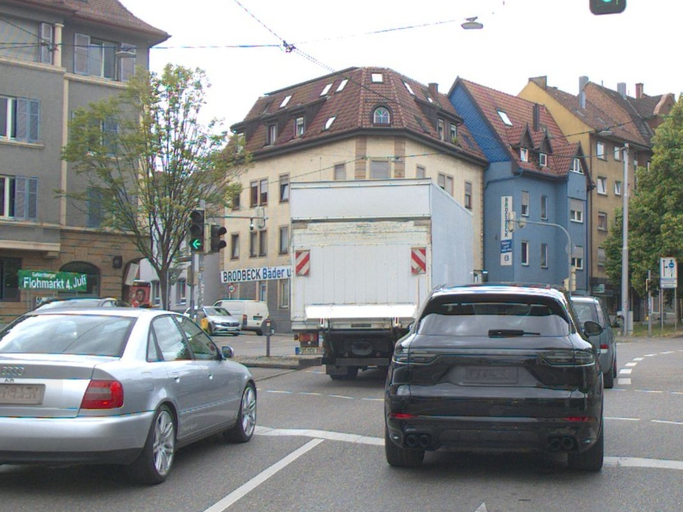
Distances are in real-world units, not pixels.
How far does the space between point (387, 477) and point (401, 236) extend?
911 centimetres

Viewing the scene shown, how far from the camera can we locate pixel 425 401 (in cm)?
846

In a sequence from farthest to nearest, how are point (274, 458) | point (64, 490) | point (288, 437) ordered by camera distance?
point (288, 437) → point (274, 458) → point (64, 490)

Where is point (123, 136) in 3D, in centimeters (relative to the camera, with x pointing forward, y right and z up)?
(4368, -889, 467)

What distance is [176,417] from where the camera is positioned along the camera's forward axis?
342 inches

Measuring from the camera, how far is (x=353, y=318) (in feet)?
58.1

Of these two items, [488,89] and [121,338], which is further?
[488,89]

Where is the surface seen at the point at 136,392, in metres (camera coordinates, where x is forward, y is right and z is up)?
(7.85, -1.51, -0.97)

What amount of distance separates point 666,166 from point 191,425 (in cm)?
5069

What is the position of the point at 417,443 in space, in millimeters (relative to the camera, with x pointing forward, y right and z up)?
(8550, 634, -1493)

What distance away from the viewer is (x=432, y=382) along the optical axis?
335 inches

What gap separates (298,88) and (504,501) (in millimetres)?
65487

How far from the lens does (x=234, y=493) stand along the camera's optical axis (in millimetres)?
7985

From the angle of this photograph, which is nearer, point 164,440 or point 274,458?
point 164,440

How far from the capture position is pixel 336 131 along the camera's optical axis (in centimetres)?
6234

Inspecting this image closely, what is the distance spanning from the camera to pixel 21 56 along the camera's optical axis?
46.6 m

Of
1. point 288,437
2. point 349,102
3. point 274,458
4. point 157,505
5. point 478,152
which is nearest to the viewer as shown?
point 157,505

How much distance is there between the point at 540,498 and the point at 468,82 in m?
66.4

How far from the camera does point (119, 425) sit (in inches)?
306

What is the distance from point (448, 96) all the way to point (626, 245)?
862 inches

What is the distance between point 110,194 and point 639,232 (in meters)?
28.9

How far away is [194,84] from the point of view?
4287 centimetres

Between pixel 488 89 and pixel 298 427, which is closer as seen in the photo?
pixel 298 427
